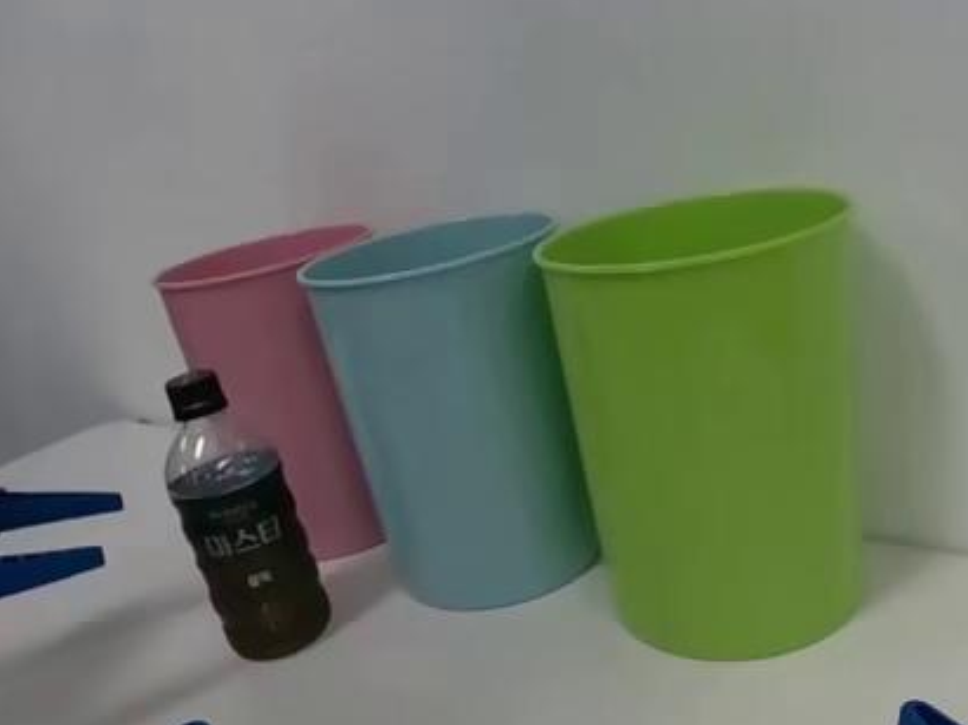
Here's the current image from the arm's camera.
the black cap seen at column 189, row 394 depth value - 0.538 m
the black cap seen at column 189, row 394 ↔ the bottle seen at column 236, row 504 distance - 0.070 m
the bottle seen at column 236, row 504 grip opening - 0.065 m
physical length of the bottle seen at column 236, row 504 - 0.184 m
